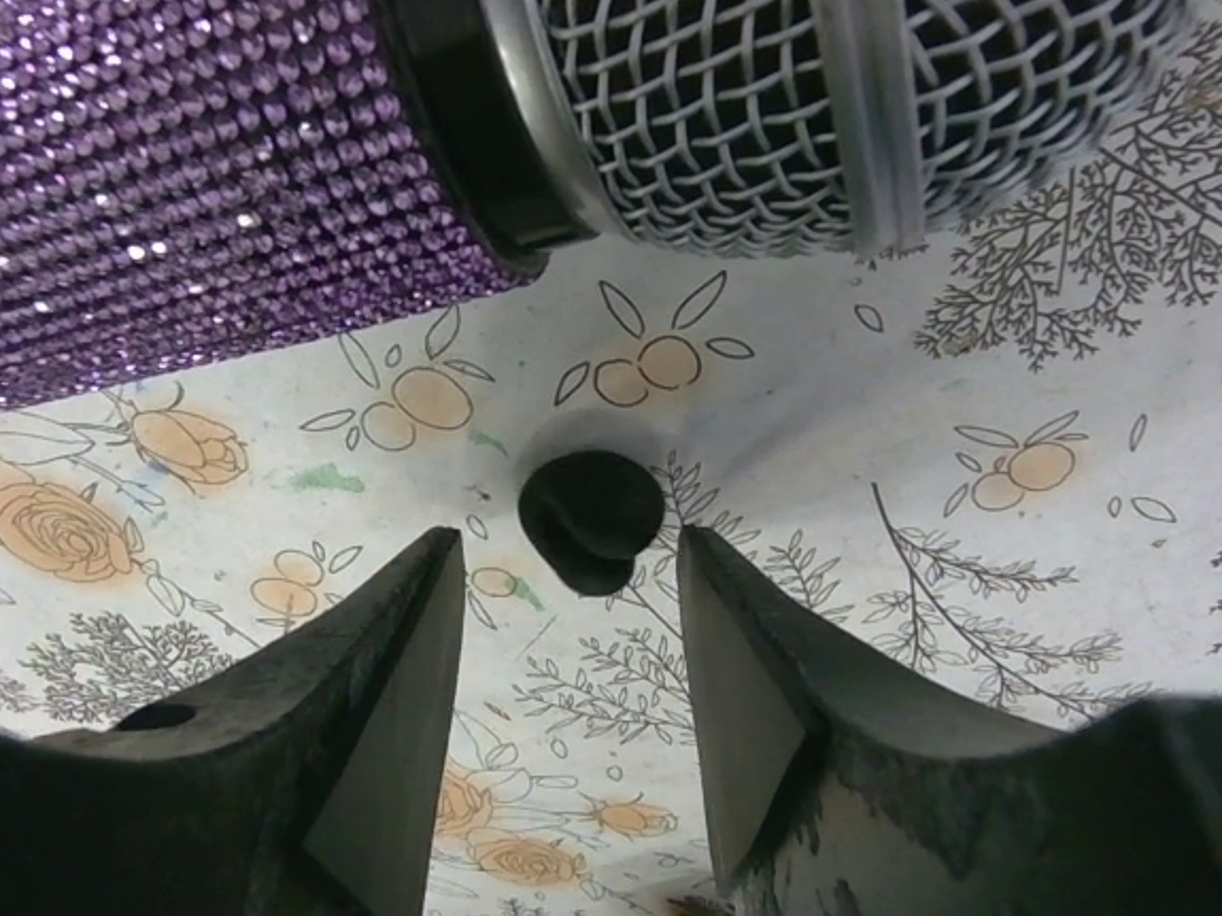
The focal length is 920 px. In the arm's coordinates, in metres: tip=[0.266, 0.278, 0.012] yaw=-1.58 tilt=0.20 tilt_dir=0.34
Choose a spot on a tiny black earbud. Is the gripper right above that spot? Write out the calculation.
Tiny black earbud: pixel (593, 498)
Spot straight below the gripper: (569, 546)
Error right in the image ≈ 0.004 m
Error up in the image ≈ 0.008 m
Image right, in the arm's axes = (cos(yaw), sin(yaw)) = (cos(-1.58), sin(-1.58)) = (-0.009, -1.000)
Image up, in the arm's axes = (-sin(yaw), cos(yaw)) = (1.000, -0.009)
Move = error right · image right + error up · image up = 0.004 · (-0.009, -1.000) + 0.008 · (1.000, -0.009) = (0.008, -0.004) m
New position = tip + move = (0.266, 0.278) + (0.008, -0.004) = (0.274, 0.274) m
Length of the move = √(0.008² + (-0.004)²) = 0.009 m
Lined up (within 0.02 m)? 0.009 < 0.02, so yes
